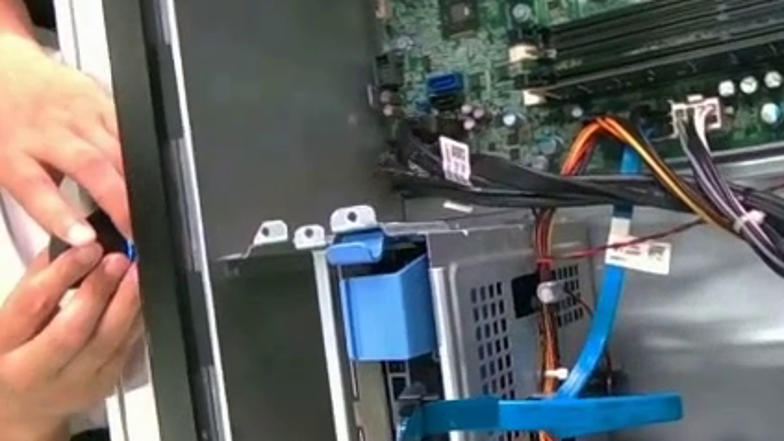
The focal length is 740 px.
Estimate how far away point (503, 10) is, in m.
0.350
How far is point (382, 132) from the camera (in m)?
0.376
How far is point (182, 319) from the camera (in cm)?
24.2
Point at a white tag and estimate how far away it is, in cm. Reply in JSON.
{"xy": [647, 256], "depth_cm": 28.6}
